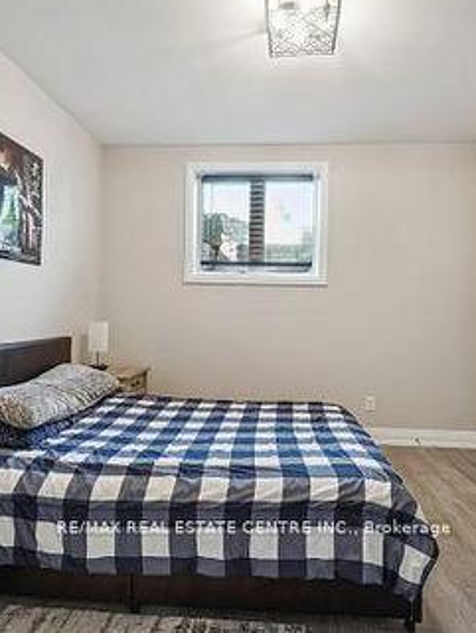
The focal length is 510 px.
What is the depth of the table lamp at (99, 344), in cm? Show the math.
Endpoints: (98, 321), (98, 368)
Physical span ≈ 36.8 cm
Span in the image = 368 − 321 = 47 px
Depth = focal length × physical span ÷ span in the image = 510 × 36.8 ÷ 47 = 399.3 cm
